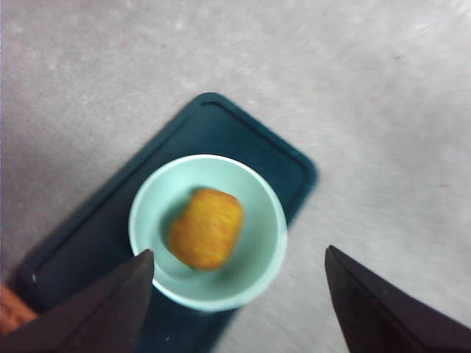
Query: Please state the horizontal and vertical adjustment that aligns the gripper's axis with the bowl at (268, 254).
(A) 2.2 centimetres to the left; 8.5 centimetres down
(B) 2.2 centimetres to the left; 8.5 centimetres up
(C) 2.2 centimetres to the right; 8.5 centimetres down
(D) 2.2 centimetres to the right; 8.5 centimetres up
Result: C
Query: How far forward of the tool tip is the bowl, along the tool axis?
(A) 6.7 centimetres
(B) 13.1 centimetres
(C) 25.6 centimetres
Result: B
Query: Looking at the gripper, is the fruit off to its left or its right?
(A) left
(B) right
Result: A
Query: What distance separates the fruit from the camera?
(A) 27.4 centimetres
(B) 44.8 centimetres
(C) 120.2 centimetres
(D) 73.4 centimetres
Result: A
